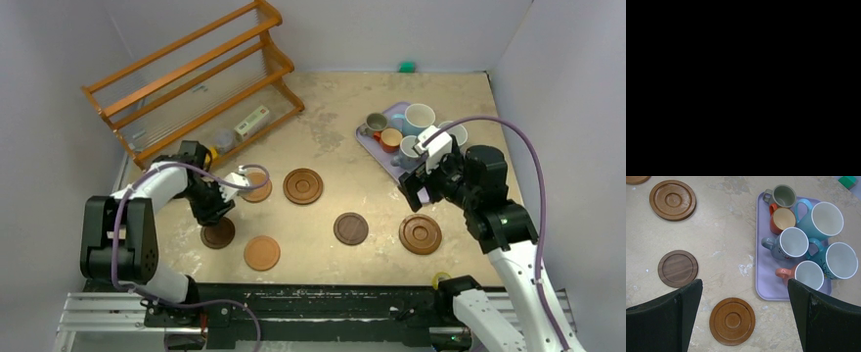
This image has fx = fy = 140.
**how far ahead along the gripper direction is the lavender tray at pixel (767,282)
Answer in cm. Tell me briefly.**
12.2 centimetres in the pointing direction.

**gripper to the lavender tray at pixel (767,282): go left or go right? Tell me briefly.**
Pretty sure it's right.

